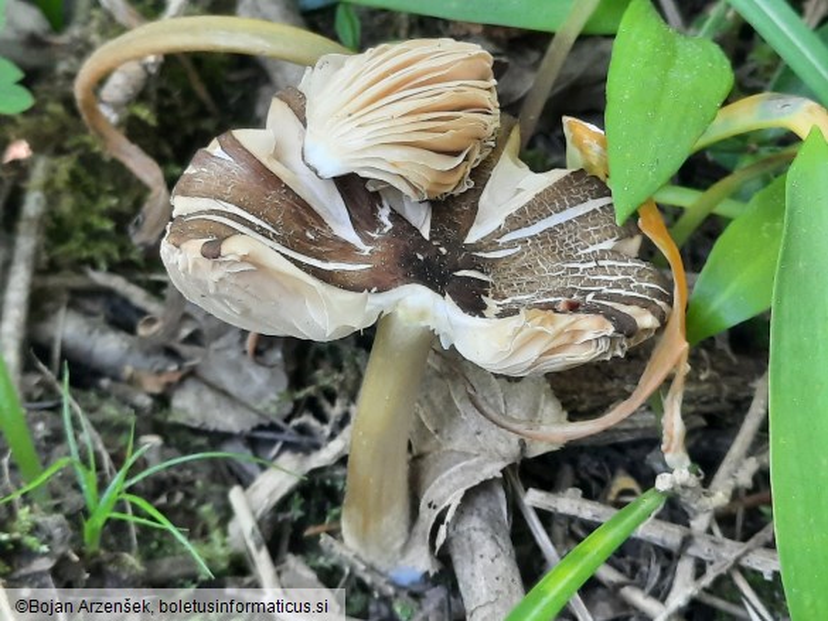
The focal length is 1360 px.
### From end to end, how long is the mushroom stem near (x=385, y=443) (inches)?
1 in

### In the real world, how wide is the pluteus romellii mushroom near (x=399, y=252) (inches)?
2 in

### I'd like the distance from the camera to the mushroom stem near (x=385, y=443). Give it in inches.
6 in

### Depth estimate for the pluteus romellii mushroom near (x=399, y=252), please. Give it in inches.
6 in

